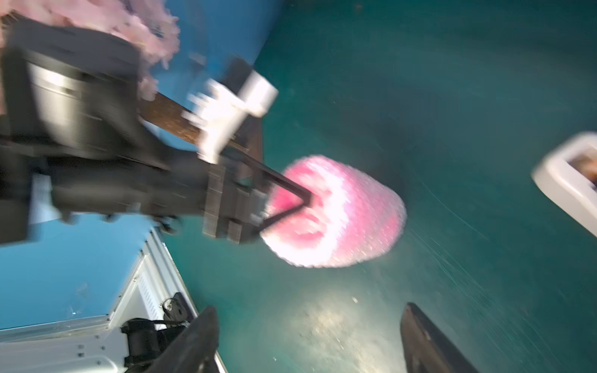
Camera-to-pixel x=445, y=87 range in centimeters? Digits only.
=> 36.3
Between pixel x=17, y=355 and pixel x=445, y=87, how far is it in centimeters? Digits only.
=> 65.8
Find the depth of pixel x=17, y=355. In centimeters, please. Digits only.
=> 32.4
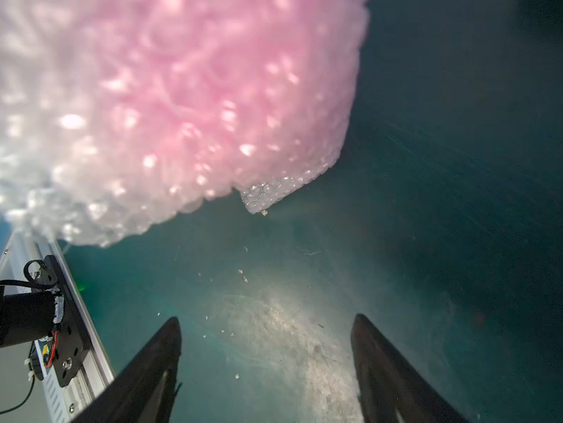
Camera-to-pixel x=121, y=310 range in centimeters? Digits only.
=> 29.7
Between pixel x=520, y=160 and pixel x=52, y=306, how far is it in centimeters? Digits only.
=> 55.7
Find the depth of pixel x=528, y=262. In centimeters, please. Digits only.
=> 15.7
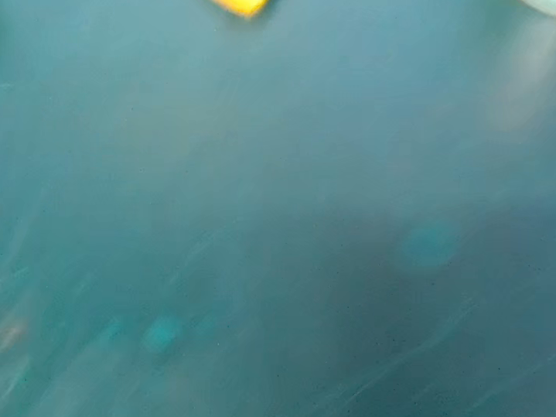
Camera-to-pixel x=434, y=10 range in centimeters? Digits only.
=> 20.5
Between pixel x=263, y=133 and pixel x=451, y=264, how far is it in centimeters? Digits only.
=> 8.1
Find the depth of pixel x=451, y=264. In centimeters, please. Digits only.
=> 16.7
